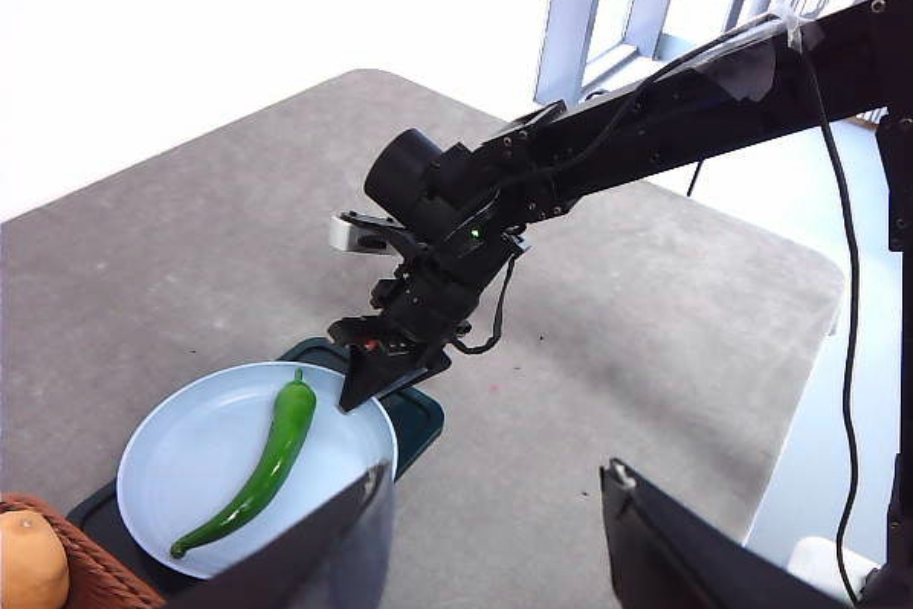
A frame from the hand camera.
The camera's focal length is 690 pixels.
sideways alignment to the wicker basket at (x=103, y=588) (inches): left 9
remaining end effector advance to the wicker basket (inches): 9
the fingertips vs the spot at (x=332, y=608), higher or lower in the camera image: higher
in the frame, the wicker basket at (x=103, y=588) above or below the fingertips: below
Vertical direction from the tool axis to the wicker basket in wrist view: down
